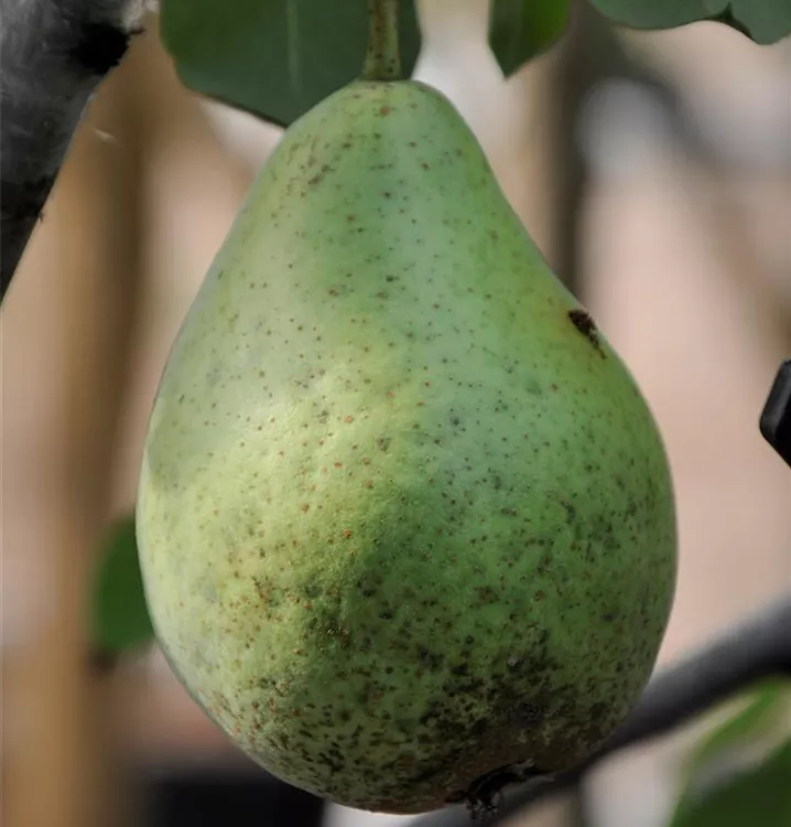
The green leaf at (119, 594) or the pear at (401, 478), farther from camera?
the green leaf
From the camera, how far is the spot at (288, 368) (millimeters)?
231 millimeters
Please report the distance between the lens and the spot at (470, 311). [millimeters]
236 millimeters
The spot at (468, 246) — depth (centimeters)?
24.5 centimeters
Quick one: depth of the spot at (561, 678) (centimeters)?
22.8 centimeters
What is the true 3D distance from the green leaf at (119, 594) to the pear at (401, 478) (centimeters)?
13.7 centimeters
